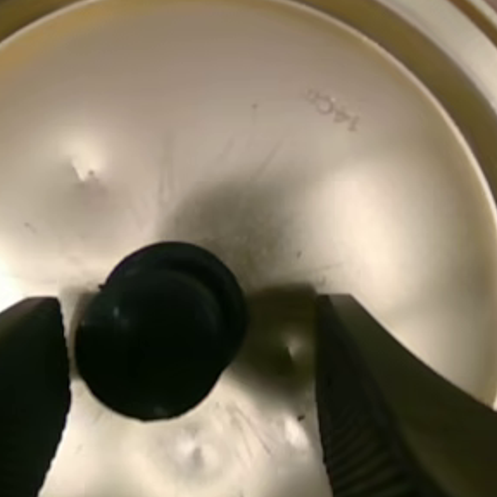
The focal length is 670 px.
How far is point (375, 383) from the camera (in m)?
0.082
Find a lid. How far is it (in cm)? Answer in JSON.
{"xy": [221, 68], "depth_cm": 13.8}
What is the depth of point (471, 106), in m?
0.135
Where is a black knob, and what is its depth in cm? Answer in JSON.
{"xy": [164, 325], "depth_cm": 10.3}
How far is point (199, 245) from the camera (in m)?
0.127
